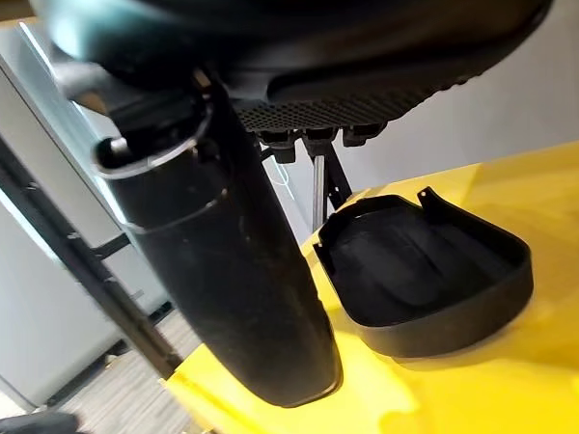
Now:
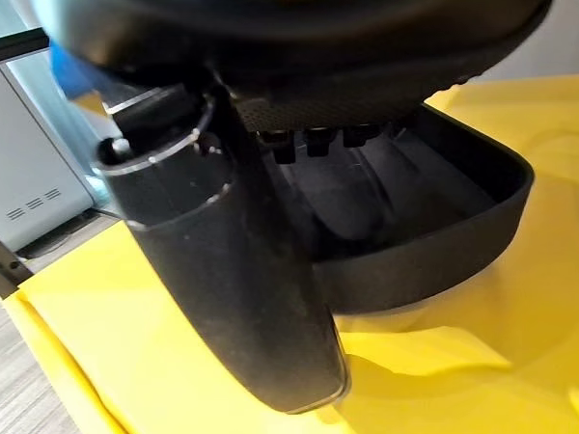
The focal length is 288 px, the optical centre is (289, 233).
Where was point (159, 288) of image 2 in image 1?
hidden
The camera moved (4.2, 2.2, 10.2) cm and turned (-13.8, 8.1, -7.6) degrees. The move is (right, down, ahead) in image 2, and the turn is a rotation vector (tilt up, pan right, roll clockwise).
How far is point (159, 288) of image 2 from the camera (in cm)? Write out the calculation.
Same point in image 1: hidden, so can't triangulate
Depth ≈ 21.3 cm
